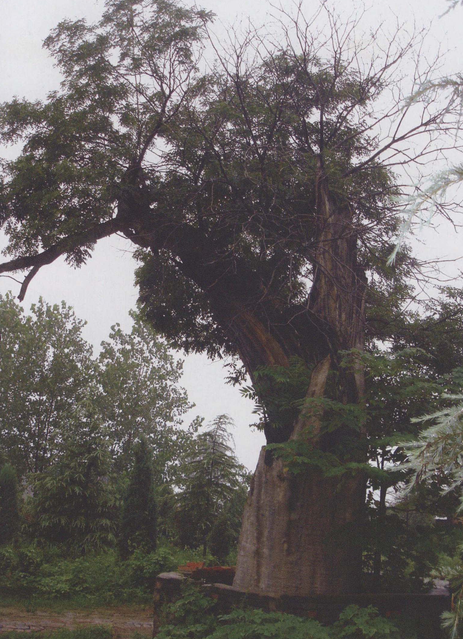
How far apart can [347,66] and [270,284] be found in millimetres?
2816

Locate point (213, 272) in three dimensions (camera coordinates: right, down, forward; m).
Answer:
(-0.20, -0.53, 6.27)

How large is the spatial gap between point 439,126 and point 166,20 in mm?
3488

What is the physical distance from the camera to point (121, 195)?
6150 millimetres

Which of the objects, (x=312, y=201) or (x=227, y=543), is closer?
(x=312, y=201)

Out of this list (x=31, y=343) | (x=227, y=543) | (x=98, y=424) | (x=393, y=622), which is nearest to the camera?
(x=393, y=622)

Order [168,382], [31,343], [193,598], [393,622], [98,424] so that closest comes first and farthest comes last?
[393,622] < [193,598] < [98,424] < [31,343] < [168,382]

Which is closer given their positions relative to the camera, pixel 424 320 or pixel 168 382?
pixel 424 320

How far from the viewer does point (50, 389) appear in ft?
40.4

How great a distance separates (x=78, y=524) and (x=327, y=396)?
6.44m

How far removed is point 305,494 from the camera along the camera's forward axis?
4.73 metres

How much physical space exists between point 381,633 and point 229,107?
5.08 meters

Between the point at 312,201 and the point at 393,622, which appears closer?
the point at 393,622

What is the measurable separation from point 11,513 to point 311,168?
23.4 feet

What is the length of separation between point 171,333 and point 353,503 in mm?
3446

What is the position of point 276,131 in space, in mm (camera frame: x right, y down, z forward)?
(503, -2120, 6269)

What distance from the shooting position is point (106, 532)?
9710mm

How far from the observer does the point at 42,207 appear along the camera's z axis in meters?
5.86

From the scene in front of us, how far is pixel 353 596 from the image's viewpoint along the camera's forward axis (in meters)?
4.31

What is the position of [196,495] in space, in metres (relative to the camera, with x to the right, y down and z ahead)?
(-0.55, 2.79, 8.82)

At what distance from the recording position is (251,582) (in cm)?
474

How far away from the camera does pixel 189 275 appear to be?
6406 millimetres

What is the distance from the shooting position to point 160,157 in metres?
6.61
